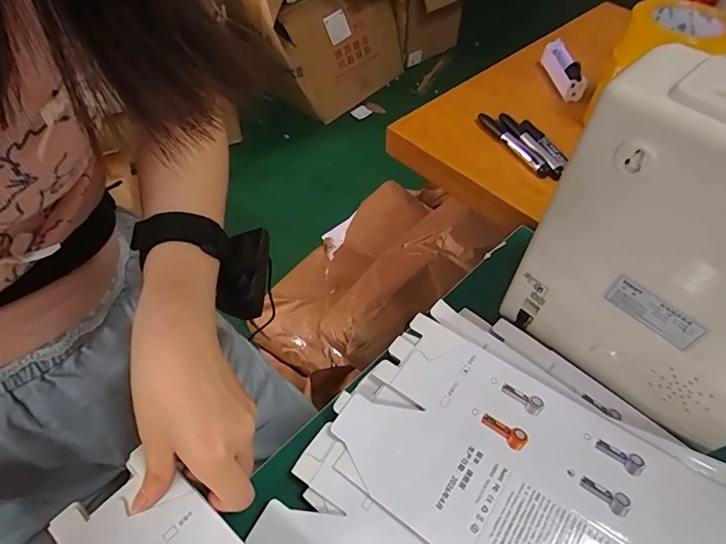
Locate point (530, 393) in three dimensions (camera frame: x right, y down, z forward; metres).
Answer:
(0.125, 0.090, 0.325)

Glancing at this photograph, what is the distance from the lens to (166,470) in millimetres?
270

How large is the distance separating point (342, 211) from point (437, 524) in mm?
1545

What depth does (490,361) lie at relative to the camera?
344 mm

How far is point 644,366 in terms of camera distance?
1.021ft

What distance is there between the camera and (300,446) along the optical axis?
348mm

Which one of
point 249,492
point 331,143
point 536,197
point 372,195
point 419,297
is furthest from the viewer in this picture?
point 331,143

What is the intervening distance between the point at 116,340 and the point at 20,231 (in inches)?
4.40

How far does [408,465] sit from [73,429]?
0.250 metres

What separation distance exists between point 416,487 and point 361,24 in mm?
1908

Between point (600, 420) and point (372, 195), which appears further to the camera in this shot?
point (372, 195)

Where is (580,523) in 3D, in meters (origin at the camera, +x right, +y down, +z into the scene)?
(0.137, 0.158, 0.273)

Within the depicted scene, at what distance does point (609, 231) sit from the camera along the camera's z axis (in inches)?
13.64

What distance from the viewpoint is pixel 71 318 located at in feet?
1.024

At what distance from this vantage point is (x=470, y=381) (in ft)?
1.091

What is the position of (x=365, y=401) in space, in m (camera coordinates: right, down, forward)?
(0.002, 0.097, 0.330)

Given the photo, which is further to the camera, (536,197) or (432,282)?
(432,282)

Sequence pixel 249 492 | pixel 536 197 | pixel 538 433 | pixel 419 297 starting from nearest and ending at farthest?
pixel 249 492 < pixel 538 433 < pixel 536 197 < pixel 419 297

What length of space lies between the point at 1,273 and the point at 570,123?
2.000ft

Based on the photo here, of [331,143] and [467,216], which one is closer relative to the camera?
[467,216]

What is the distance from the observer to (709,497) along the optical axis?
27.4cm

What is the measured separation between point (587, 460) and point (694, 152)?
0.669ft

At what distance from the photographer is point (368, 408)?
327mm
